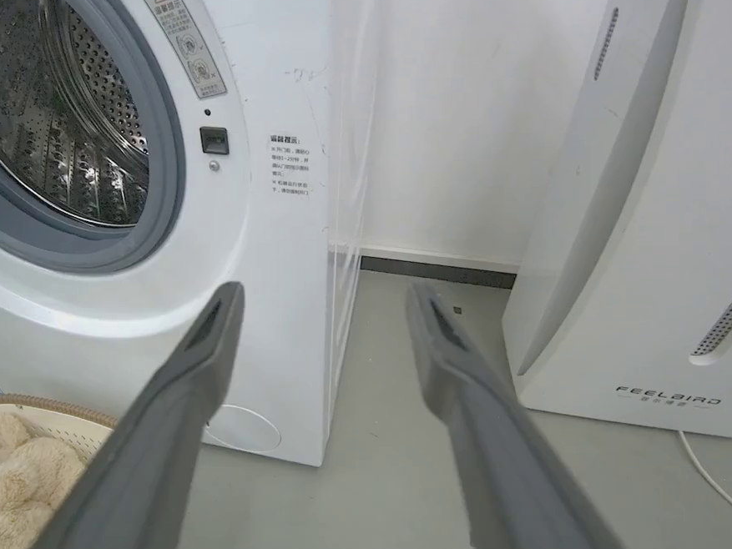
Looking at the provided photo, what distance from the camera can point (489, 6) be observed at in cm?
66.6

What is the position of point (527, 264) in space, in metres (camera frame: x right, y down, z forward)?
(0.270, -0.017, 0.729)

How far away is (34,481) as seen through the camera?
42.3cm

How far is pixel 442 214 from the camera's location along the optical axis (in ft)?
2.95

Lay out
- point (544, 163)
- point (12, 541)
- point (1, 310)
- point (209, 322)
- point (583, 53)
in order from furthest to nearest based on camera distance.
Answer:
point (544, 163), point (583, 53), point (1, 310), point (12, 541), point (209, 322)

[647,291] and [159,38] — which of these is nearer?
[159,38]

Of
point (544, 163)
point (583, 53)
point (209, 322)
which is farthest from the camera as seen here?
point (544, 163)

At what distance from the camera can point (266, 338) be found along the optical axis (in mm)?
427

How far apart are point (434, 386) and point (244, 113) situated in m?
0.26

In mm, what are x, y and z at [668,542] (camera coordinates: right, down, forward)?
(395, 352, 568)

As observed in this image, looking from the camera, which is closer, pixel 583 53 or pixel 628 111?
pixel 628 111

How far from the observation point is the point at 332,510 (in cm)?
56.2

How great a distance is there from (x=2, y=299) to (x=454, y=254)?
0.82 m

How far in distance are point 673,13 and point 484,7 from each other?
13.74 inches

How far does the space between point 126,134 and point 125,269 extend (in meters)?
0.32

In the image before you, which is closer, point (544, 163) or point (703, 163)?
point (703, 163)

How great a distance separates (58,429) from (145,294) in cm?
24.2

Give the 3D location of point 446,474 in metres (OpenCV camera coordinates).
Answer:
(0.117, 0.293, 0.620)

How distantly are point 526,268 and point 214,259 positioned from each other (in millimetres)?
541

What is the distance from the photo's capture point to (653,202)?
0.46 m

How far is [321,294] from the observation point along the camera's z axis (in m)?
0.38

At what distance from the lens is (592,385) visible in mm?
643

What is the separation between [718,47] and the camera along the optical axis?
37.6cm
